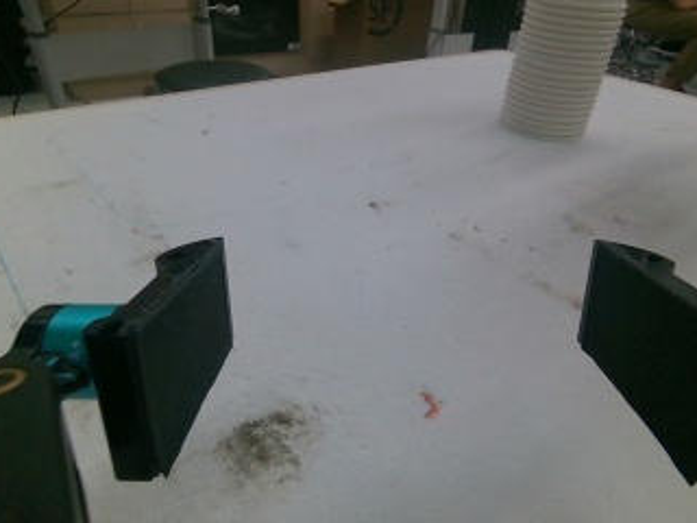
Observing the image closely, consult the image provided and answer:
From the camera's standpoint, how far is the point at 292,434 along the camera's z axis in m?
0.146

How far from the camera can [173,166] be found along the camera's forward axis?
298 millimetres

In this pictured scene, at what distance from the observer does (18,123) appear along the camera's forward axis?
343 millimetres

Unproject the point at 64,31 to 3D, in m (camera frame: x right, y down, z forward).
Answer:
(-1.034, -0.837, 1.743)

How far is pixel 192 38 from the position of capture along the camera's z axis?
1915mm

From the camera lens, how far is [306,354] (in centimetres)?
17.4

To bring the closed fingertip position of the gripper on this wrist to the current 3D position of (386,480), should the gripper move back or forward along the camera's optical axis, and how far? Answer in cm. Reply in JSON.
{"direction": "forward", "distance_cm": 2.2}

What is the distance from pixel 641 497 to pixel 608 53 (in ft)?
1.097

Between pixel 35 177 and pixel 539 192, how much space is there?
302mm

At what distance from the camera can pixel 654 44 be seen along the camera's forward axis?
3.012 m

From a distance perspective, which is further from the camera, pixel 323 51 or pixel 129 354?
pixel 323 51

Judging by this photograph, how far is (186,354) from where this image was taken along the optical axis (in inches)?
3.28

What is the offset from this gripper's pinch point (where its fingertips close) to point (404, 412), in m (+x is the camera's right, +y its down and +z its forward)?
(0.005, 0.042, 0.041)

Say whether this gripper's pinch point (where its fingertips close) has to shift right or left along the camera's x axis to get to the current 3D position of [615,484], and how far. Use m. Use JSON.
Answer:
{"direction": "right", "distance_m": 0.066}

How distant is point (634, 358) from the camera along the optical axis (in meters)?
0.081

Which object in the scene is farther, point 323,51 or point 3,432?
point 323,51

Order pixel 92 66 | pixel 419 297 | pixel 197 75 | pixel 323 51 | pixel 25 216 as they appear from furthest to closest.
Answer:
pixel 323 51 → pixel 92 66 → pixel 197 75 → pixel 25 216 → pixel 419 297

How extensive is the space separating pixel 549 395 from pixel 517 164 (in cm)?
21.2

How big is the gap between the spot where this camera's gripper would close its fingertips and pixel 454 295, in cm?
10.0

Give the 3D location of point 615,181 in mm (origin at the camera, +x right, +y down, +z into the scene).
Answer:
(186, -55, 321)

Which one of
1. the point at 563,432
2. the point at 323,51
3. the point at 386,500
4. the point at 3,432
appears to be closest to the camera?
the point at 3,432

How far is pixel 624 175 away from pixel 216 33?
2440 mm

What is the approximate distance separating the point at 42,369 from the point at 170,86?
49.00 inches

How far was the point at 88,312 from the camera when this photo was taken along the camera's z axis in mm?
82

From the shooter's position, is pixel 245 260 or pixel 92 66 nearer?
pixel 245 260

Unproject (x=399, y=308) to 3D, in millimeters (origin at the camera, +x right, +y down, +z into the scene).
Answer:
(22, 20, 197)

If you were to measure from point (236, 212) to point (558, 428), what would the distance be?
184mm
